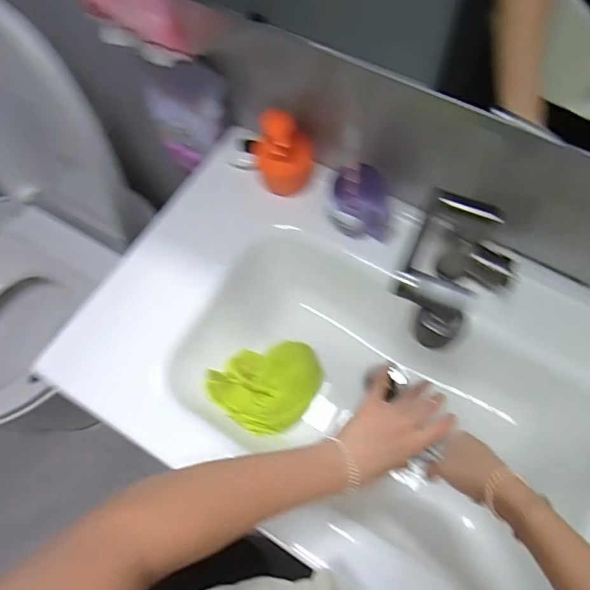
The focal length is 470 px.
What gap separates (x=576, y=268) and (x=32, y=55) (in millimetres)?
870

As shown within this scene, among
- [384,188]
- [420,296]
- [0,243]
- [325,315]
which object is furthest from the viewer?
[0,243]

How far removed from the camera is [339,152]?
2.187 feet

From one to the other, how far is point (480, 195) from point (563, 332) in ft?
0.707

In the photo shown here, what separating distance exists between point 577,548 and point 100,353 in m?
0.582

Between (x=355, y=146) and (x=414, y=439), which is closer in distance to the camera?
(x=414, y=439)

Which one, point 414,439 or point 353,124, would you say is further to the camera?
point 353,124

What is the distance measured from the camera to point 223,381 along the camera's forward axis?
2.235ft

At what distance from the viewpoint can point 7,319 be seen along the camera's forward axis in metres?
1.163

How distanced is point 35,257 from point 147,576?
3.544 ft

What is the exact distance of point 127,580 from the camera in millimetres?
263

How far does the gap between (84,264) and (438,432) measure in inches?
40.05

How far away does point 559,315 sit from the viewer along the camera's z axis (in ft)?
2.079

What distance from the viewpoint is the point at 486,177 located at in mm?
640

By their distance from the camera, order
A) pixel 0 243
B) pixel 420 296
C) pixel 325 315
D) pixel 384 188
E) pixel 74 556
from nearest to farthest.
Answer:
pixel 74 556, pixel 420 296, pixel 384 188, pixel 325 315, pixel 0 243

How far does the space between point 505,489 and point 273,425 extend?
1.077 feet

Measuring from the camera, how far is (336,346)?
2.540ft

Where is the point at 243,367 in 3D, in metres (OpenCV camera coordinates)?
(-0.077, 0.107, 0.695)

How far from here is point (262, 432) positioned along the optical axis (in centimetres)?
65.8

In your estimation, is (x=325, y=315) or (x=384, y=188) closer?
(x=384, y=188)

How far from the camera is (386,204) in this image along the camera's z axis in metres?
0.658

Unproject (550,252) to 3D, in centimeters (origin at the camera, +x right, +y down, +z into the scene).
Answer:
(34.3, -5.7, 63.1)

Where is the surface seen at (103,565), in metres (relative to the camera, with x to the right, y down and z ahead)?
(-0.103, 0.146, 0.253)
